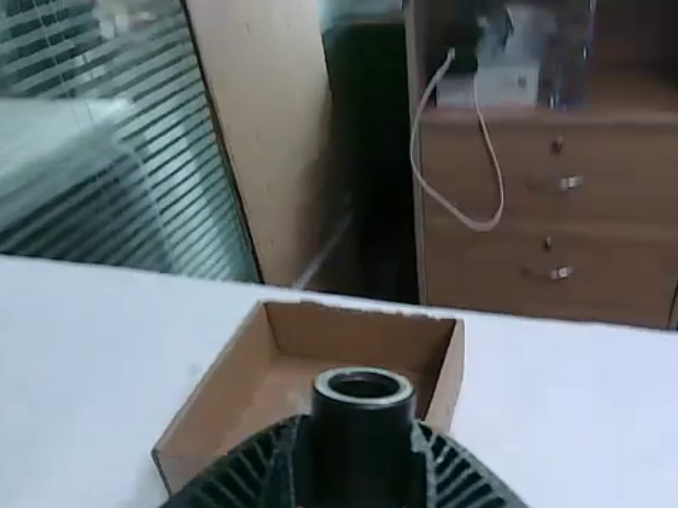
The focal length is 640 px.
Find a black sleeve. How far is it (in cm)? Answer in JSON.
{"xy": [361, 491], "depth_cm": 13.1}
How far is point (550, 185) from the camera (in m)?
1.195
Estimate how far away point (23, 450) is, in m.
0.440
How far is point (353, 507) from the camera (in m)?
0.132
